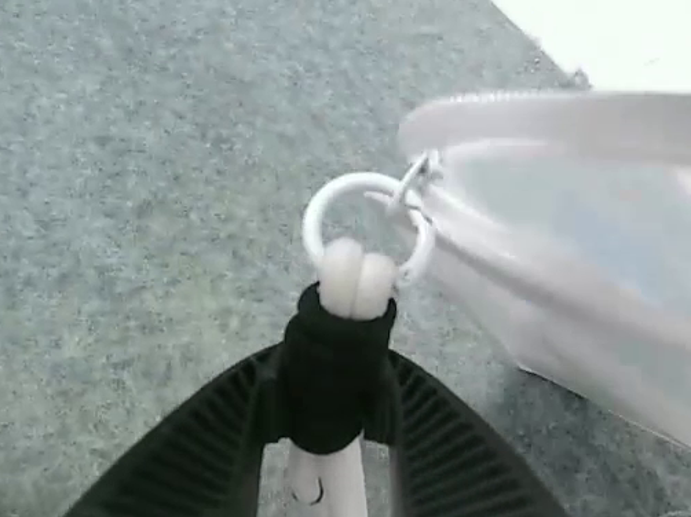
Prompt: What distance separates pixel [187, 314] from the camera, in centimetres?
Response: 23.5cm

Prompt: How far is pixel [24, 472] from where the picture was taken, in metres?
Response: 0.190m

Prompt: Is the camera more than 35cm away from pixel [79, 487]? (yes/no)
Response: no

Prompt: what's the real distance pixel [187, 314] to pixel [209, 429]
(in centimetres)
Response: 14.0cm

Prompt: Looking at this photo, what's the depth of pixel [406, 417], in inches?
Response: 4.3in

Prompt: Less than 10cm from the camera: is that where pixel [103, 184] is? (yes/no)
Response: no

